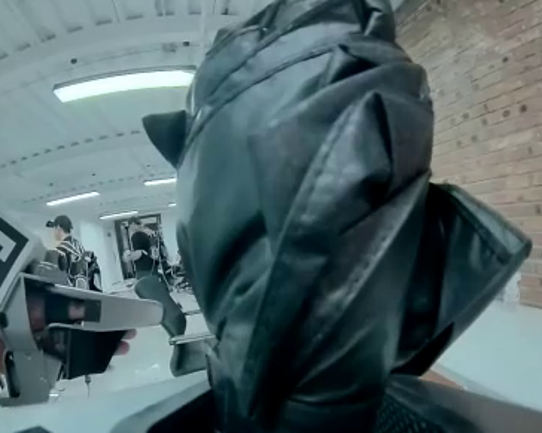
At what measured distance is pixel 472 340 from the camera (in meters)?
0.470

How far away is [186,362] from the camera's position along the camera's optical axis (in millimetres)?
1113

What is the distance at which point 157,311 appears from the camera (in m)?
0.195

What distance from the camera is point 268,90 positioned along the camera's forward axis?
6.9cm

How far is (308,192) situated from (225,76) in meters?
0.057

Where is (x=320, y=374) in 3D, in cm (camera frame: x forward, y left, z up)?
(5.6, -1.4, -4.7)

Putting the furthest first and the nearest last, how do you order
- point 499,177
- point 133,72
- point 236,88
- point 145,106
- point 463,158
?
point 145,106, point 133,72, point 463,158, point 499,177, point 236,88

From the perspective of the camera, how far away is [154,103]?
8.092ft

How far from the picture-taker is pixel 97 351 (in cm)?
17.2

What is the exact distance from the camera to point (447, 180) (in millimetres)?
960

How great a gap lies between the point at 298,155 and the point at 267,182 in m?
0.011

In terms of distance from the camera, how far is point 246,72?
7.4 cm

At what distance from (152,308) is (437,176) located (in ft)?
4.355

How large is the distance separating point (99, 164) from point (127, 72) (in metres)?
2.539

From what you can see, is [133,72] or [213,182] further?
[133,72]

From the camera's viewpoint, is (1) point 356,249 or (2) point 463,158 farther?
(2) point 463,158

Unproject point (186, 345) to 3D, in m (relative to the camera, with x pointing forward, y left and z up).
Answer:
(1.244, 0.554, -0.796)

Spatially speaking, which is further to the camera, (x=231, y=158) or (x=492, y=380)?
(x=492, y=380)

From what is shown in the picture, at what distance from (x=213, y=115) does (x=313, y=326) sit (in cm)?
7.9

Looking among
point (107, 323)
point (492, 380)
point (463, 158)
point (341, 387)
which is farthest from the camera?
point (463, 158)

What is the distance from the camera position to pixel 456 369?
14.73 inches

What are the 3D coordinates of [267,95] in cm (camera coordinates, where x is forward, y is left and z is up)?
(6.9, 0.2, 3.8)

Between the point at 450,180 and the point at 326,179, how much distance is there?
4.152 ft
